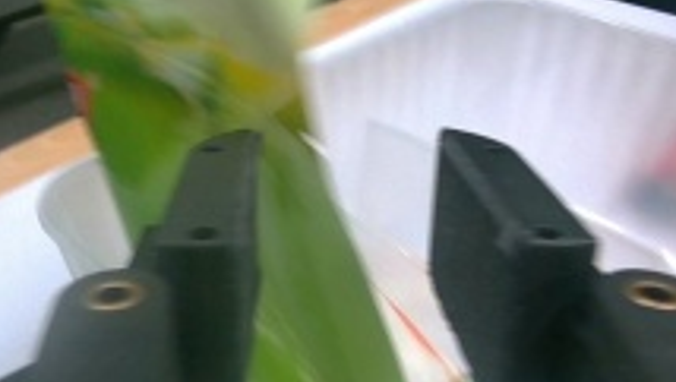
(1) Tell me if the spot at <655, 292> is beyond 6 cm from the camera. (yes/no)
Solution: yes
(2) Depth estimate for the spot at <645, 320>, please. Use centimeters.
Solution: Roughly 7.1 cm.
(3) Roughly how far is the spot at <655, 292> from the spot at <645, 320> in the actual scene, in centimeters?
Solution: ~0.7 cm
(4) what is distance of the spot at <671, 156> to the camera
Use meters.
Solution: The camera is 0.294 m from the spot at <671, 156>.
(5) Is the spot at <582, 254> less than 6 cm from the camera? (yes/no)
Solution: no
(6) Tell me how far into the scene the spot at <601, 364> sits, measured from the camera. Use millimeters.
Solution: Looks like 71 mm.
